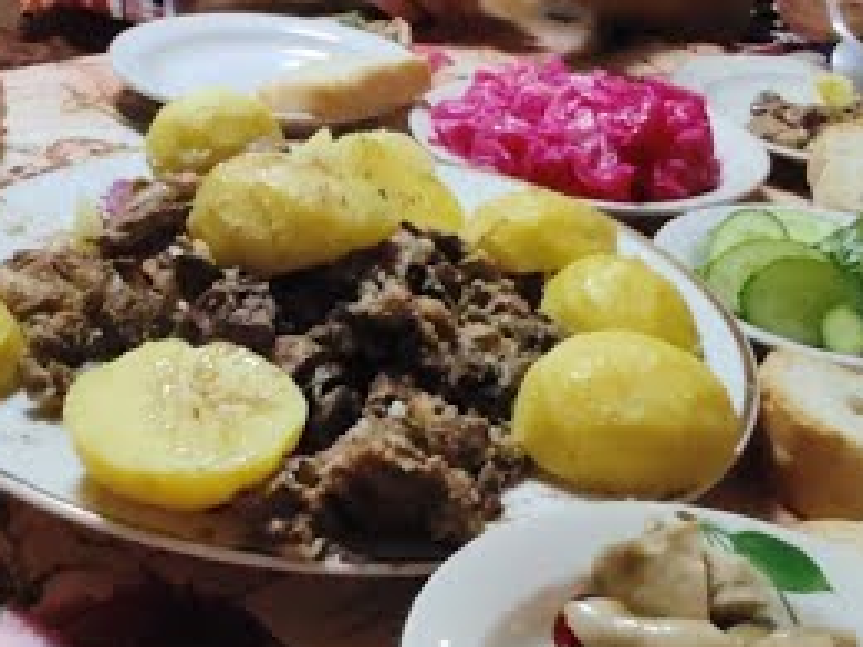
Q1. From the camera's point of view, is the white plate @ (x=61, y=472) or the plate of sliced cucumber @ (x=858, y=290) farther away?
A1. plate of sliced cucumber

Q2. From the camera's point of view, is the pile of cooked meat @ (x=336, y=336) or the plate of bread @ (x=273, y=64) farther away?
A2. plate of bread

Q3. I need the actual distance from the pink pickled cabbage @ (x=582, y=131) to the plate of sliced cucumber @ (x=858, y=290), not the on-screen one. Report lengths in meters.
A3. 0.194

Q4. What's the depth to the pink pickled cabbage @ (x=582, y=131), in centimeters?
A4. 109.2

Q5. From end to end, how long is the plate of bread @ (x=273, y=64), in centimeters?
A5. 18.3

